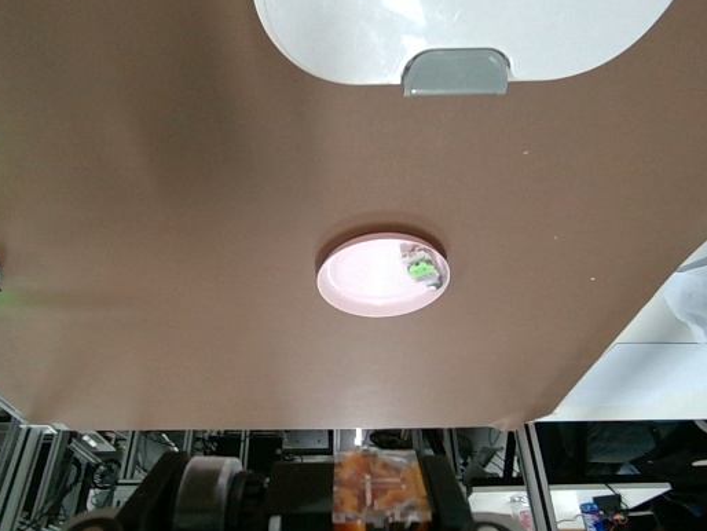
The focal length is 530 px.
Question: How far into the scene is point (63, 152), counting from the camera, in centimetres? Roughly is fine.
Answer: About 56 cm

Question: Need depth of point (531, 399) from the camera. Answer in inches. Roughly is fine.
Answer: About 46 in

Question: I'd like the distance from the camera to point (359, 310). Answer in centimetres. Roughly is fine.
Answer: About 80 cm

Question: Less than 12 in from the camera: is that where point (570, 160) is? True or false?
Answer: False

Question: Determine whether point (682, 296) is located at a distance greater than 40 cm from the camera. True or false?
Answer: True

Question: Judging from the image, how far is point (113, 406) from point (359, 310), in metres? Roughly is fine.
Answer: About 0.65 m

